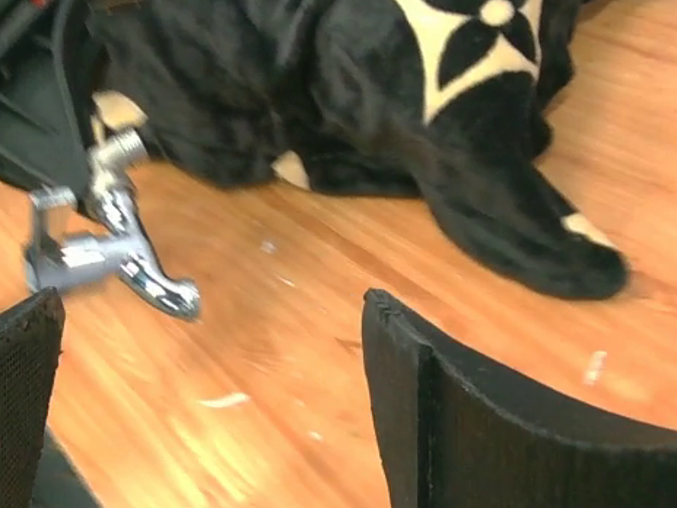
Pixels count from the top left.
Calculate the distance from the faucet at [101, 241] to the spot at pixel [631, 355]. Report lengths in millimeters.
About 347 millimeters

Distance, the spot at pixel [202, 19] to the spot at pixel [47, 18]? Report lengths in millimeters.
About 190 millimeters

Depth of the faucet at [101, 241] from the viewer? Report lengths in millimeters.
About 261 millimeters

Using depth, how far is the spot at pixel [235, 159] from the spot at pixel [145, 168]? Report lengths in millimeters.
About 122 millimeters

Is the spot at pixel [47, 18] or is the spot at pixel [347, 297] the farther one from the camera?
The spot at pixel [347, 297]

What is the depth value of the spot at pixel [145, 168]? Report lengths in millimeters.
About 600 millimeters

